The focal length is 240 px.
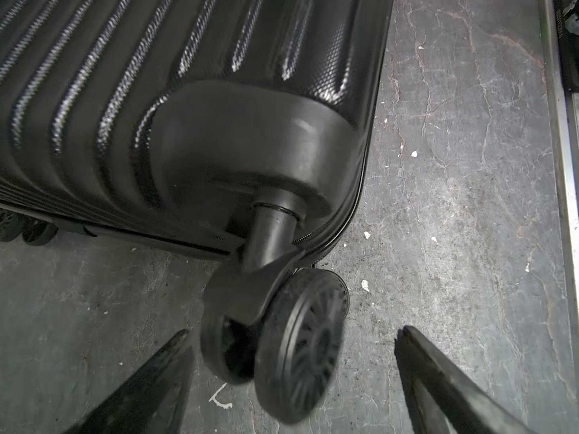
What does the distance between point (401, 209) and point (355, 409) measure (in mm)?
199

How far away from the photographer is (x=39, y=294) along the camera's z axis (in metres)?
0.326

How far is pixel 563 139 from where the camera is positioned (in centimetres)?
27.1

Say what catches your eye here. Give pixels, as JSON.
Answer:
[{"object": "spinner wheel", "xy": [299, 349]}]

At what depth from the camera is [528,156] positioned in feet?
0.894

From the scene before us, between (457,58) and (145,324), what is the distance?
0.511m

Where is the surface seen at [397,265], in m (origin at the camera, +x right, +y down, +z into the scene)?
(0.119, 0.050, 0.264)

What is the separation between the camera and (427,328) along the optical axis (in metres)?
0.246

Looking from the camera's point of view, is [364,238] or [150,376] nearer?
[150,376]

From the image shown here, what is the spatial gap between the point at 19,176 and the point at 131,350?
24.5 cm

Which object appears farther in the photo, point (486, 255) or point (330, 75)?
point (486, 255)

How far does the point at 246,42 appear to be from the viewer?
91 mm

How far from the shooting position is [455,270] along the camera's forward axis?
255 millimetres

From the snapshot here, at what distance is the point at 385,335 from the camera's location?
0.249m

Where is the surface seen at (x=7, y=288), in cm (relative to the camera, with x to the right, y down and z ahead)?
(-37.2, 8.9, 33.4)

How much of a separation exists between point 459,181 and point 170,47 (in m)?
0.305

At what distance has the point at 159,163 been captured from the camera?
0.098 metres

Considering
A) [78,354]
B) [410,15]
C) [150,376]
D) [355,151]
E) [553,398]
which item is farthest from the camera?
[410,15]
